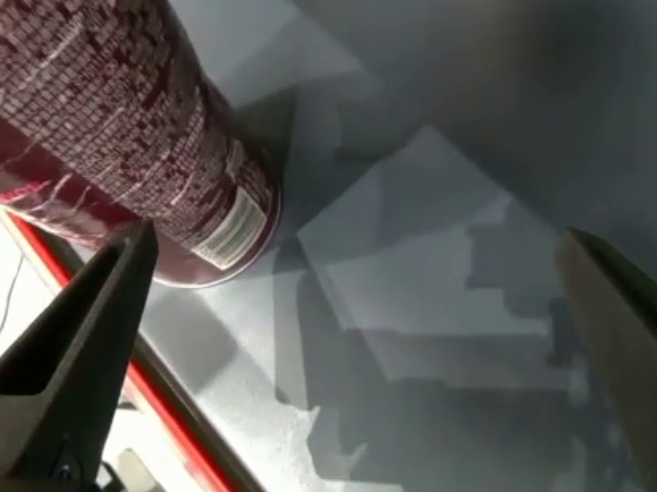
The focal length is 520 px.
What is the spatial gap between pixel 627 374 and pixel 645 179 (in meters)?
0.14

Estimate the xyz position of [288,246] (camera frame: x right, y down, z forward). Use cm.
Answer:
(-1.6, 0.0, 21.3)

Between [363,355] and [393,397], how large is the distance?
19 mm

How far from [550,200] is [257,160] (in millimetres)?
117

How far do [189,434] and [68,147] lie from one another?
0.13m

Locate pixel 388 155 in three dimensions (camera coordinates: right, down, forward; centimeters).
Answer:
(2.5, -3.8, 22.0)

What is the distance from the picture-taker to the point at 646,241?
0.655 ft

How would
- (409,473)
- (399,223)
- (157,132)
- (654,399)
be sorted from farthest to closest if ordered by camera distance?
(399,223)
(409,473)
(157,132)
(654,399)

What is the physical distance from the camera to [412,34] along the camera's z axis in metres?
0.24

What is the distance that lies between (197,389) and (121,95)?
13.0 cm

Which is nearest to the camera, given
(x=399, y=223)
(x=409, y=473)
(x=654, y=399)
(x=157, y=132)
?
(x=654, y=399)

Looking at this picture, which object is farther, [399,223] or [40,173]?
[399,223]

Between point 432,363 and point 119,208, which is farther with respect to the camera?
point 432,363

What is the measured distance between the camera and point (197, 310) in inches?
8.22

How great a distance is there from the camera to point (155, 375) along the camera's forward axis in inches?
8.01

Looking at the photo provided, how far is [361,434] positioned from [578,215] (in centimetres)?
12.0

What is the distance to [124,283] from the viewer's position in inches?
3.97

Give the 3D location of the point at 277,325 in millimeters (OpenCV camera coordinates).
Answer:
(-20, 31, 204)

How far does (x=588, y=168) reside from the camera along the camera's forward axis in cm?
21.1

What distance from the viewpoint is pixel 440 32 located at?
235 millimetres

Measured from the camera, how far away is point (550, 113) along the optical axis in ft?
0.72

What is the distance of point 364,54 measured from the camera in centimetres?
23.6

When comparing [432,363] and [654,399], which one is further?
[432,363]
